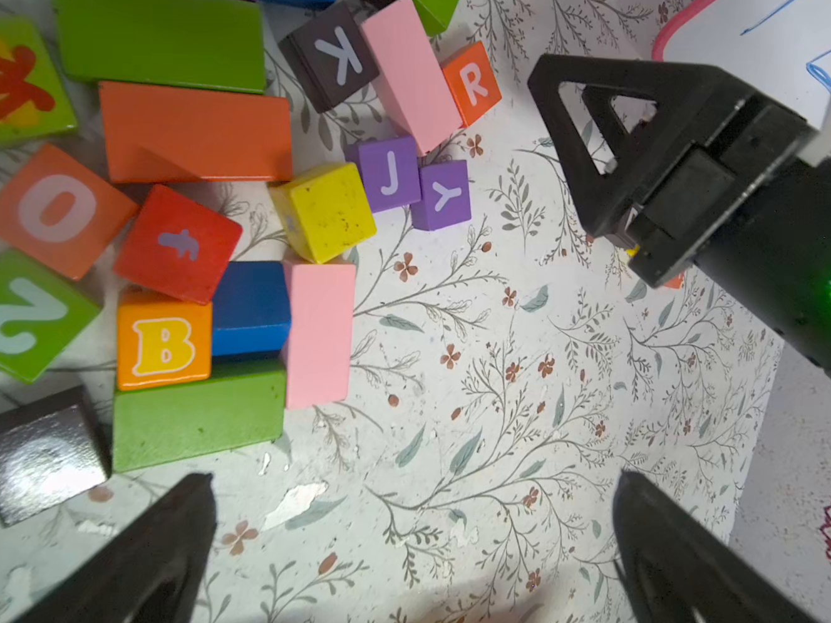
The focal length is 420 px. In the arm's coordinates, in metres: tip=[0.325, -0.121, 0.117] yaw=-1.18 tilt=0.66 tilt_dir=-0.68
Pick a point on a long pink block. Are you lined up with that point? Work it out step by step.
Long pink block: pixel (413, 91)
Where the gripper would land if lowered vertically: (289, 348)
Offset right in the picture ≈ 0.062 m
Offset up in the picture ≈ 0.103 m
Picture right, in the arm's axes = (cos(yaw), sin(yaw)) = (cos(-1.18), sin(-1.18)) = (0.381, -0.925)
Picture up, in the arm's axes = (-sin(yaw), cos(yaw)) = (0.925, 0.381)
Move = offset right × picture right + offset up × picture up = 0.062 × (0.381, -0.925) + 0.103 × (0.925, 0.381) = (0.119, -0.018) m
Target = tip + move = (0.325, -0.121) + (0.119, -0.018) = (0.444, -0.139) m
Length of the move = √(0.119² + (-0.018)²) = 0.120 m
Lined up (within 0.02 m)? 0.120 ≥ 0.02, so no
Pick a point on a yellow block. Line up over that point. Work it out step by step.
Yellow block: pixel (322, 206)
Where the gripper would land if lowered vertically: (289, 348)
Offset right in the picture ≈ 0.011 m
Offset up in the picture ≈ 0.057 m
Picture right, in the arm's axes = (cos(yaw), sin(yaw)) = (cos(-1.18), sin(-1.18)) = (0.381, -0.925)
Picture up, in the arm's axes = (-sin(yaw), cos(yaw)) = (0.925, 0.381)
Move = offset right × picture right + offset up × picture up = 0.011 × (0.381, -0.925) + 0.057 × (0.925, 0.381) = (0.057, 0.012) m
Target = tip + move = (0.325, -0.121) + (0.057, 0.012) = (0.382, -0.109) m
Length of the move = √(0.057² + 0.012²) = 0.058 m
Lined up before moving (within 0.02 m)? 0.058 ≥ 0.02, so no
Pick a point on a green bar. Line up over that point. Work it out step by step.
Green bar: pixel (138, 31)
Where the gripper would land if lowered vertically: (289, 348)
Offset right in the picture ≈ -0.043 m
Offset up in the picture ≈ 0.109 m
Picture right, in the arm's axes = (cos(yaw), sin(yaw)) = (cos(-1.18), sin(-1.18)) = (0.381, -0.925)
Picture up, in the arm's axes = (-sin(yaw), cos(yaw)) = (0.925, 0.381)
Move = offset right × picture right + offset up × picture up = -0.043 × (0.381, -0.925) + 0.109 × (0.925, 0.381) = (0.084, 0.081) m
Target = tip + move = (0.325, -0.121) + (0.084, 0.081) = (0.409, -0.040) m
Length of the move = √(0.084² + 0.081²) = 0.117 m
Lined up before moving (within 0.02 m)? 0.117 ≥ 0.02, so no
